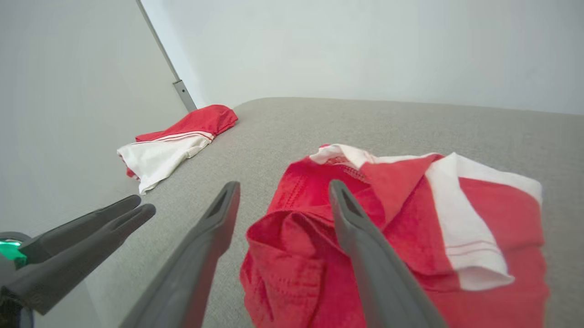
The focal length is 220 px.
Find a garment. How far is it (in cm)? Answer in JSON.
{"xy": [153, 155], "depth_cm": 38.0}
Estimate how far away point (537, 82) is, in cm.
35.7
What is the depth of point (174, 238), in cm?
25.6
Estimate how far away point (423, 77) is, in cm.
46.5
